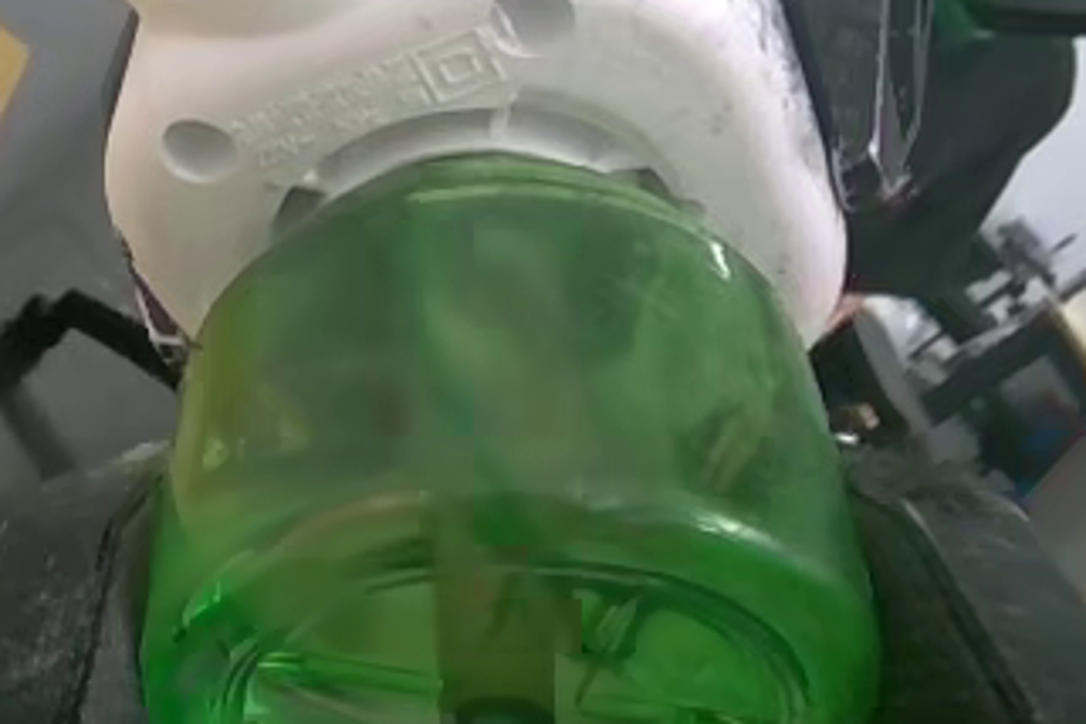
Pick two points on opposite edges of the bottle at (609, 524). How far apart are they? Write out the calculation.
Actual size ≈ 3.9 cm
Edges: (164, 480), (858, 550)
Apparent size = √((858 - 164)² + (550 - 480)²) = 698 px
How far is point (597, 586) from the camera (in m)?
0.070
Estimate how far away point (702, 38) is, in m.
0.089
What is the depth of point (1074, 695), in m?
0.063
